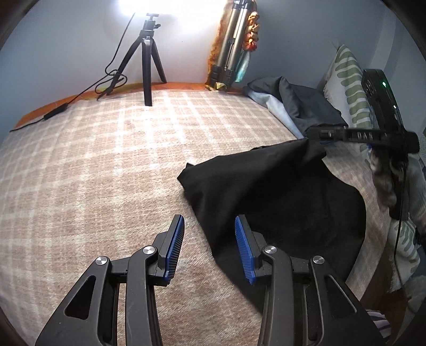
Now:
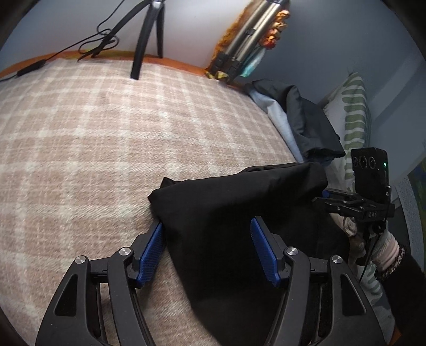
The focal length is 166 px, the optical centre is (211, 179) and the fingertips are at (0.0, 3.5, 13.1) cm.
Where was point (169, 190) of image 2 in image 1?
[190, 170]
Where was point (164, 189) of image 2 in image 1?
[187, 169]
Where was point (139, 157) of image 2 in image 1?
[166, 159]
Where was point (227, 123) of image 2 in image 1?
[230, 123]
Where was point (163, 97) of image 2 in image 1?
[175, 115]
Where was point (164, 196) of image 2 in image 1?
[187, 175]
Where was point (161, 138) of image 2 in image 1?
[179, 144]
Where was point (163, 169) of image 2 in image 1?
[184, 164]
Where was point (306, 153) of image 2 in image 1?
[304, 132]
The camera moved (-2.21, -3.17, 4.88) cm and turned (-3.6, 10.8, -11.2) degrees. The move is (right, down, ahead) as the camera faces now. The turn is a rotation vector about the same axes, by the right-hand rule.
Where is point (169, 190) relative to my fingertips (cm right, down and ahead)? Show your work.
In image 1: (190, 170)
Lens distortion: small
With the camera's turn undone = (190, 170) rotated by (3.6, -10.8, 11.2) degrees = (160, 152)
Shift in y = 152 - 190 = -38 px
Pixels from centre = 152 - 179 = -27 px
Depth = (focal length * move down - pixels from centre * move ahead) / shift = (166 * (-3.17) - (-27) * 4.88) / (-38) = (-526.22 - (-131.76)) / (-38) = -394.46 / (-38) = 10.4 cm
Right of the camera = (x - centre x) * depth / focal length = (169 - 211) * 10.4 / 166 = -2.6 cm
Down from the camera = (y - centre y) * depth / focal length = (190 - 179) * 10.4 / 166 = 0.7 cm
From the fingertips = (right, down, depth) - fingertips = (-2.6, 0.7, 10.4) - (0.0, 3.5, 13.1) = (-2.6, -2.8, -2.7) cm
Between the fingers? no
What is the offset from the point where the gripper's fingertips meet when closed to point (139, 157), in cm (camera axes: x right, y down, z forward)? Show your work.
In image 1: (166, 159)
Lens distortion: small
With the camera's turn undone = (166, 159) rotated by (3.6, -10.8, 11.2) degrees = (136, 134)
Shift in y = 134 - 157 = -23 px
Pixels from centre = 134 - 179 = -45 px
Depth = (focal length * move down - pixels from centre * move ahead) / shift = (166 * (-3.17) - (-45) * 4.88) / (-23) = (-526.22 - (-219.6)) / (-23) = -306.62 / (-23) = 13.3 cm
Right of the camera: about -6.2 cm
Down from the camera: about -1.9 cm
From the fingertips = (right, down, depth) - fingertips = (-6.2, -1.9, 13.3) - (0.0, 3.5, 13.1) = (-6.2, -5.4, 0.2) cm
Between the fingers? no
